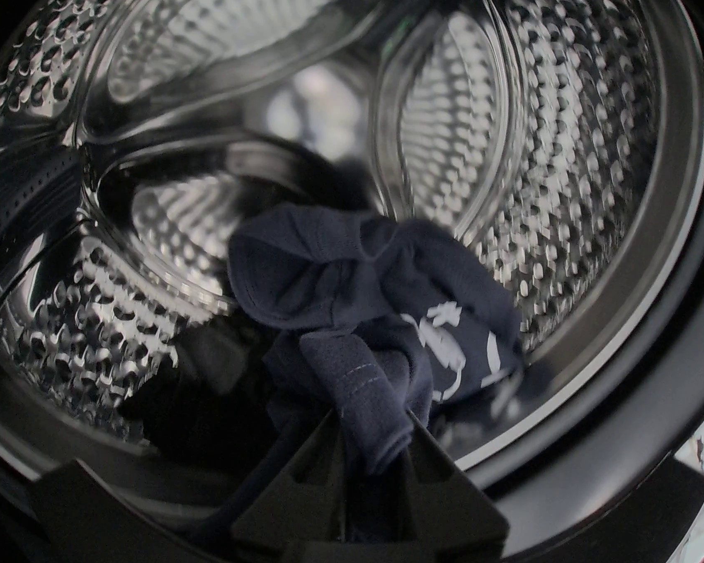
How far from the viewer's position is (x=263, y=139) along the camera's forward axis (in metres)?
0.15

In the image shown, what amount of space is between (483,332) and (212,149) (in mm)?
228

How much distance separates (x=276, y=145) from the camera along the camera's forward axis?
156 mm

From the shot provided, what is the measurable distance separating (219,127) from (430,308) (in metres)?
0.20

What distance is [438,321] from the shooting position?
85 millimetres

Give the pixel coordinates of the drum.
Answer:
(549,138)

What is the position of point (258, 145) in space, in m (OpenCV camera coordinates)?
(-0.078, -0.112, 0.153)

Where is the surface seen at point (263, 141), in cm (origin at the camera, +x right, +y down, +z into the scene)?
(-7.3, -11.4, 15.1)

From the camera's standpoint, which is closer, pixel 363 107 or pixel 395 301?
pixel 395 301

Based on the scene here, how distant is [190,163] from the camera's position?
0.476 feet

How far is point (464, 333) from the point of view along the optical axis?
8.6cm

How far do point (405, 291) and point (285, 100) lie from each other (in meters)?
0.17

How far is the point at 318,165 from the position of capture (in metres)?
0.17

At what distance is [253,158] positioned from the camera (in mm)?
159

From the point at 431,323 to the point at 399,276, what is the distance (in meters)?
0.02

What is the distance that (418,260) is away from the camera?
9.1 cm
